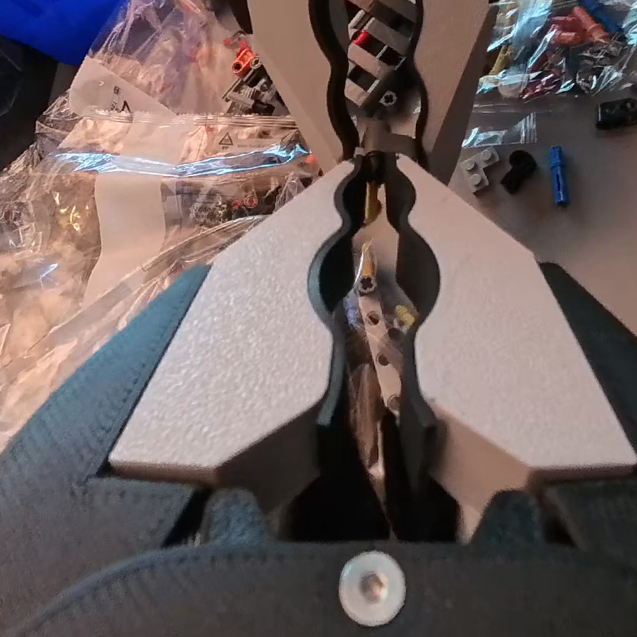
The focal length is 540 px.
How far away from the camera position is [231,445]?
0.233 ft

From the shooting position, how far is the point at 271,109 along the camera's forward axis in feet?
0.91

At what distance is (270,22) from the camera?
13.9cm

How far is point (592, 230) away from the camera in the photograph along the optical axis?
0.18m

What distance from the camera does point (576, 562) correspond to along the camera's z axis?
0.177ft

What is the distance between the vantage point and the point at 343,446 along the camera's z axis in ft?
0.67

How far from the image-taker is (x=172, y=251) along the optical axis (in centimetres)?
24.7

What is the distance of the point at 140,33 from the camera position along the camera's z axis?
359 mm
